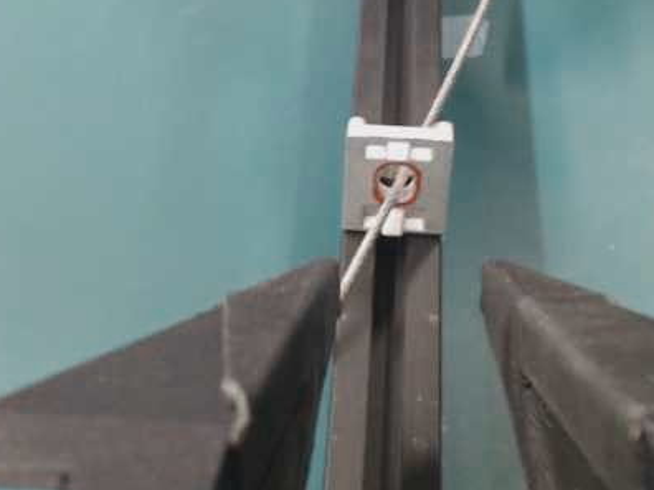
Q: which is nearer, point (x=266, y=17) or point (x=197, y=325)
A: Point (x=197, y=325)
Q: How far is point (x=56, y=50) from where the picture was taken? Answer in inches.
A: ~11.6 inches
Q: depth from camera for point (x=431, y=27)
Answer in inches.
A: ~9.8 inches
Q: depth of point (x=567, y=71)
Answer in inches.
A: ~11.5 inches
Q: Range to point (x=238, y=33)? Answer in inches.
A: ~11.8 inches
